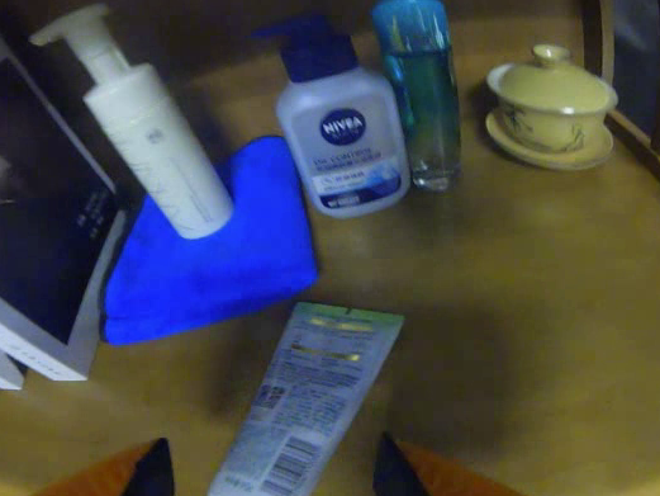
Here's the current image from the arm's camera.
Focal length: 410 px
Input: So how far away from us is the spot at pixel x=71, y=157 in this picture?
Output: 25.7 cm
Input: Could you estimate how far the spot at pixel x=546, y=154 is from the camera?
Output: 22.9 cm
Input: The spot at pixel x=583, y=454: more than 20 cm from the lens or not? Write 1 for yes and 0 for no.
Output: 0
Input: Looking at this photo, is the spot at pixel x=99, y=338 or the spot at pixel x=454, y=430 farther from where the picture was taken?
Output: the spot at pixel x=99, y=338
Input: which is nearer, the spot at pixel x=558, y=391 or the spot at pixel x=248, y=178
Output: the spot at pixel x=558, y=391
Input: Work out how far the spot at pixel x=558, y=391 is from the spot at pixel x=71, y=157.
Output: 33.6 cm
